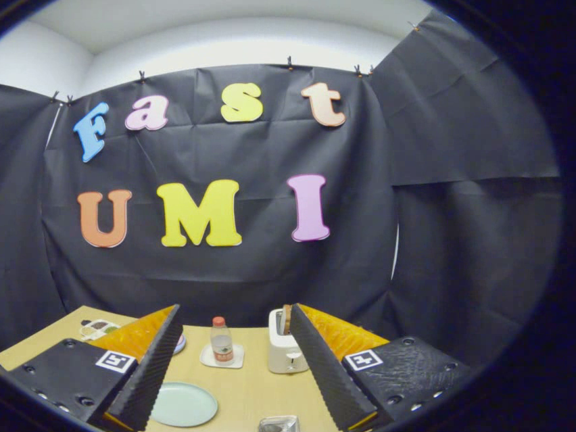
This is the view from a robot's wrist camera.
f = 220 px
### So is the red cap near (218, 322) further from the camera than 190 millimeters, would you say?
yep

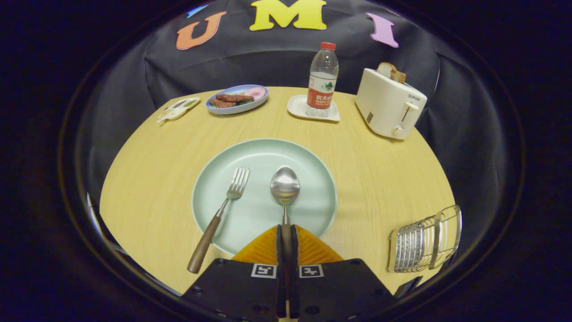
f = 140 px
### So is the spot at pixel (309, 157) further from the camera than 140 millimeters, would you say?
yep

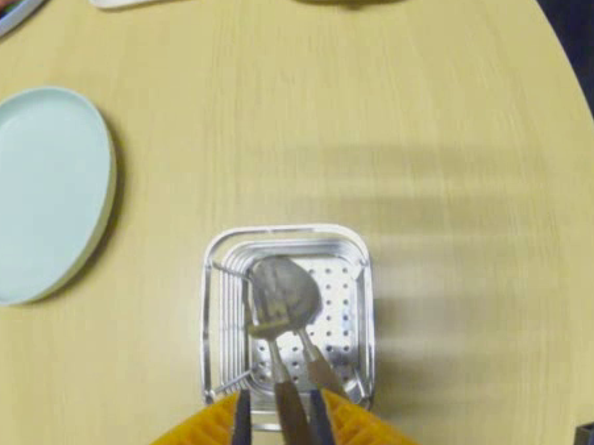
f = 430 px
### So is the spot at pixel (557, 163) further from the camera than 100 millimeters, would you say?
yep

